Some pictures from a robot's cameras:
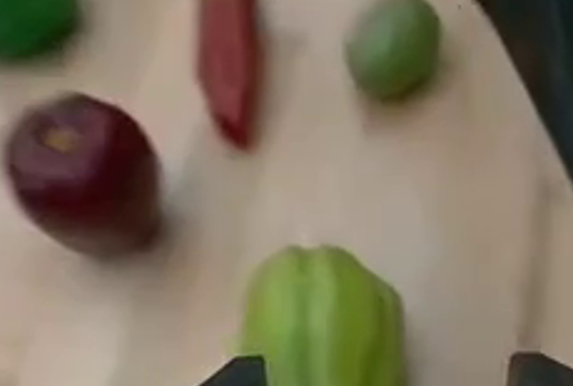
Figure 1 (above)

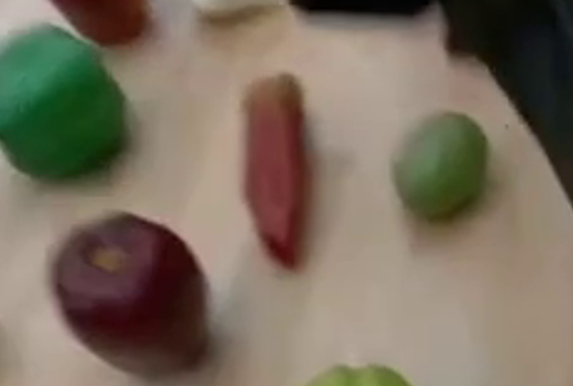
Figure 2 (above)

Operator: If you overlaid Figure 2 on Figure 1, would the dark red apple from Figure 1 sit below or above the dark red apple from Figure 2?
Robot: above
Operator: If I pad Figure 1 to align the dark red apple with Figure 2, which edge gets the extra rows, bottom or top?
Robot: top
